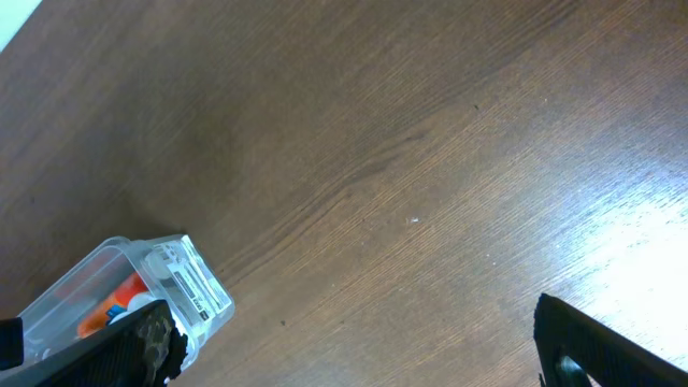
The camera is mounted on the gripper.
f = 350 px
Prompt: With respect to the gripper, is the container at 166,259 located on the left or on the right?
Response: Easy: left.

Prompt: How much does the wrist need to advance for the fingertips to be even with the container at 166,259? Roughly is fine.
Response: 21 centimeters forward.

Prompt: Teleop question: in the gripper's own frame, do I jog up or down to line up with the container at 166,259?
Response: Move down.

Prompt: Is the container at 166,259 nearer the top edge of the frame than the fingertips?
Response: Yes.

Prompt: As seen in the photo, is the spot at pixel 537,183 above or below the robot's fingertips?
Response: In the photo, the spot at pixel 537,183 is above the robot's fingertips.

